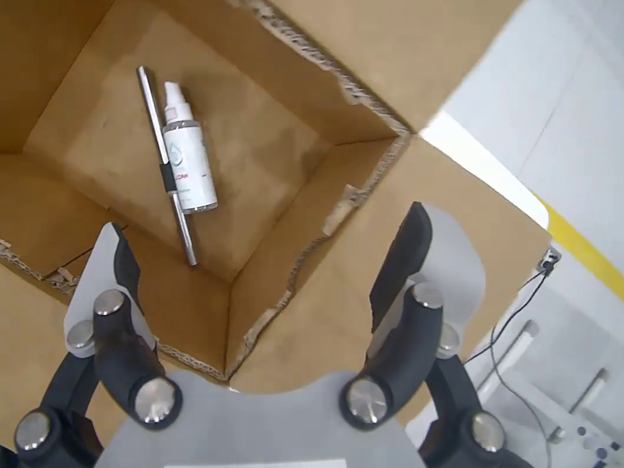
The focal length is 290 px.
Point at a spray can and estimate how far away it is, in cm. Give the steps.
Position in the image: (187, 154)
Edge pixels: (171, 82), (200, 211)
Size in the image = √((200 − 171)² + (211 − 82)²) = 132 px
Physical size ≈ 14.0 cm
Depth = focal length × physical size / size in the image = 290 × 14.0 / 132 = 30.8 cm
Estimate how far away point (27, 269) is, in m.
0.190
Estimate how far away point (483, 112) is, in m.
1.048
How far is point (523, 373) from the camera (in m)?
1.219
